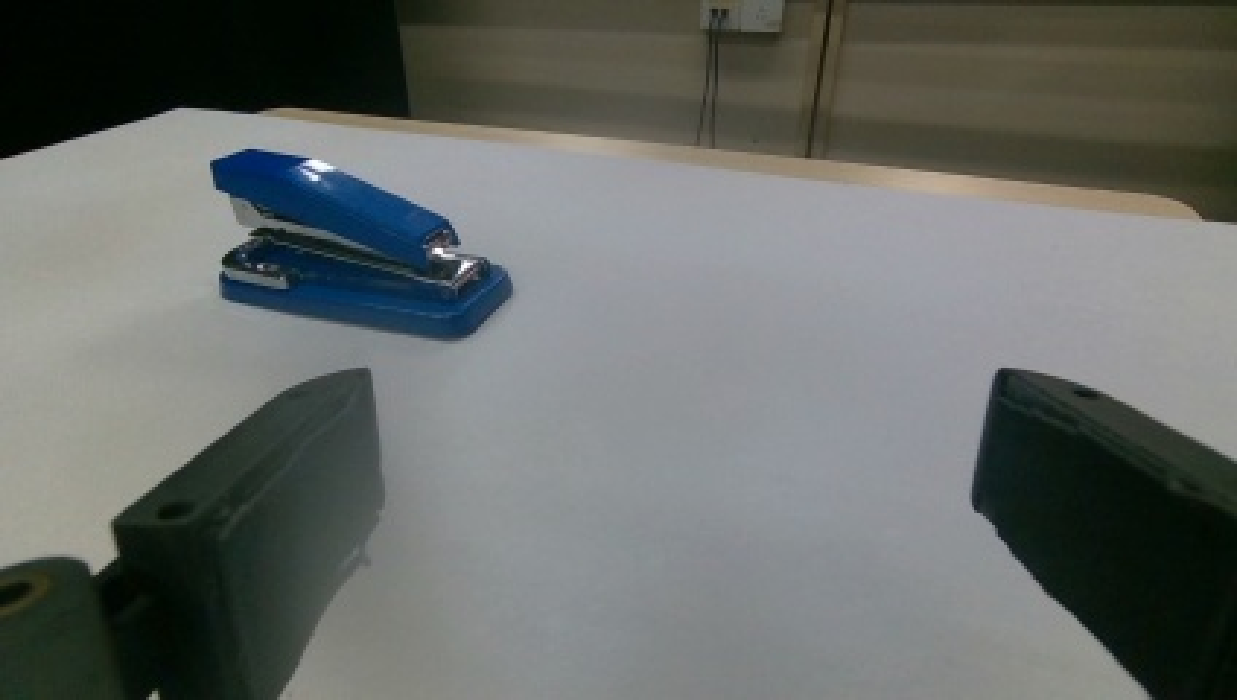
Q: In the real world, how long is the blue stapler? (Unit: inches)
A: 5 inches
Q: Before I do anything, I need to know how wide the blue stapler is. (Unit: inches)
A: 2 inches
